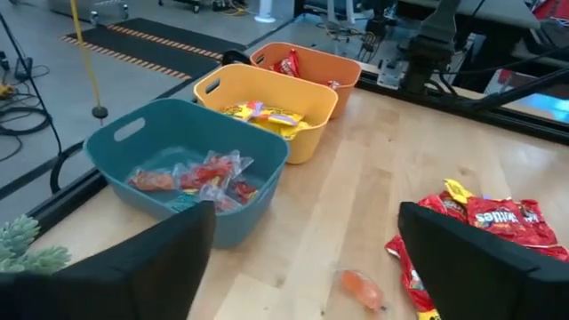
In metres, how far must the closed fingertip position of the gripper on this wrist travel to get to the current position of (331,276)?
0.228

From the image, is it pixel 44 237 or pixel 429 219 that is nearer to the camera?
pixel 429 219

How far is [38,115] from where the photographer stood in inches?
72.71

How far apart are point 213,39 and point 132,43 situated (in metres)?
0.855

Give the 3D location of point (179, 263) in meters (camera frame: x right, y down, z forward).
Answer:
(-0.029, 0.027, 0.078)

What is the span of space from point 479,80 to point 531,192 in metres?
0.615

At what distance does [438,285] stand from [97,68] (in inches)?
118.37

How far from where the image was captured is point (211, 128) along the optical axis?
1.281 ft

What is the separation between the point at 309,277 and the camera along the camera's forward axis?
30.5cm

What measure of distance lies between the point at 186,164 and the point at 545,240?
47.4 cm

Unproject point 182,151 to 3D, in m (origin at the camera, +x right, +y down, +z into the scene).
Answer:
(-0.153, -0.017, 0.422)

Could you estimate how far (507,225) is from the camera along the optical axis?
1.140 feet

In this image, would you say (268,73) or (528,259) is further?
(268,73)

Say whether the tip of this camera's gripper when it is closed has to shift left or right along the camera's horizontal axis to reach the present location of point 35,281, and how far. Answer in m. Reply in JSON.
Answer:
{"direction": "left", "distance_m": 0.045}

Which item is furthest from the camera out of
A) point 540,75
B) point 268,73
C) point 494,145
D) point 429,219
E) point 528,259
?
point 540,75

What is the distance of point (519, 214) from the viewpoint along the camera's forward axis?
36.3 cm

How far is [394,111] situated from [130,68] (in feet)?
8.460

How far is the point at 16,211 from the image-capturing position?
1.295 meters

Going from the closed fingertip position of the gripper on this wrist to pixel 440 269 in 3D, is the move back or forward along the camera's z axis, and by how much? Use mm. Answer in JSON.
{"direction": "back", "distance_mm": 24}

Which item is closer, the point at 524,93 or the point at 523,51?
the point at 524,93

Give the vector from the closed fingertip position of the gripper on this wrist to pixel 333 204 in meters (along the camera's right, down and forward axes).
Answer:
(0.054, 0.037, 0.282)

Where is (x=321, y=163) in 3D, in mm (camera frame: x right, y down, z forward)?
(54, 0, 454)

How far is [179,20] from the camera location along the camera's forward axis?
3.713 m

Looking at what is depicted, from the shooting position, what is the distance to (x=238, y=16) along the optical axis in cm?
416.5

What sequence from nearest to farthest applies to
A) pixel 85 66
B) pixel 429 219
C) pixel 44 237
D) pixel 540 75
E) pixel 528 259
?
pixel 528 259 < pixel 429 219 < pixel 44 237 < pixel 540 75 < pixel 85 66

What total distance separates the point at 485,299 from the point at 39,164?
2.009 metres

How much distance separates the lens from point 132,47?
286.1cm
